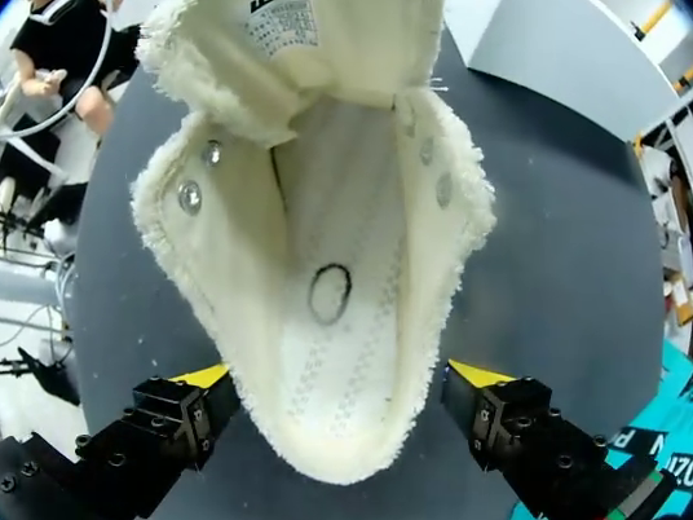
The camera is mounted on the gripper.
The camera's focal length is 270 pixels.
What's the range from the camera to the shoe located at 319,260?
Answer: Somewhere near 0.147 m.
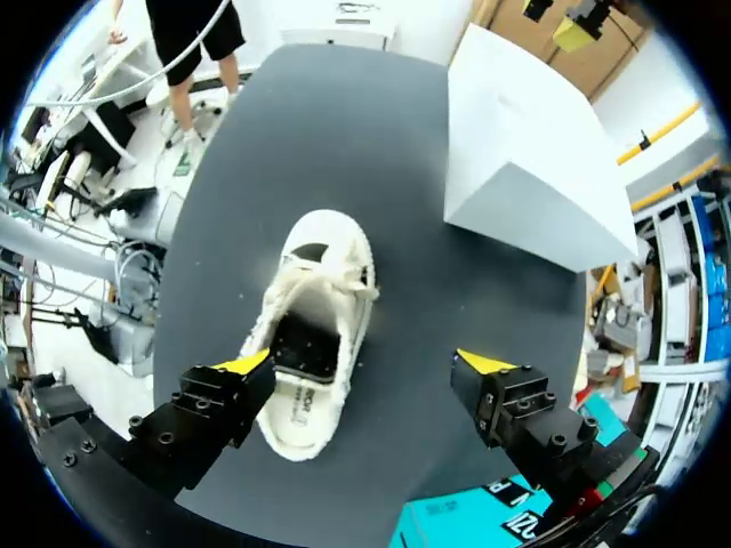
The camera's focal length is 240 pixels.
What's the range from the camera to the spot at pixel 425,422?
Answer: Somewhere near 0.247 m.
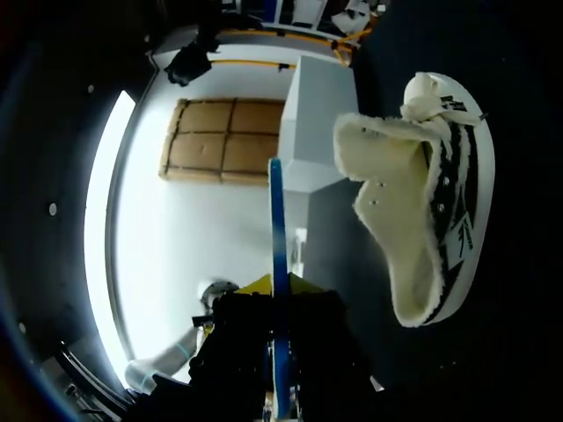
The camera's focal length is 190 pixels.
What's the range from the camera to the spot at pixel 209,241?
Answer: Somewhere near 1.446 m.
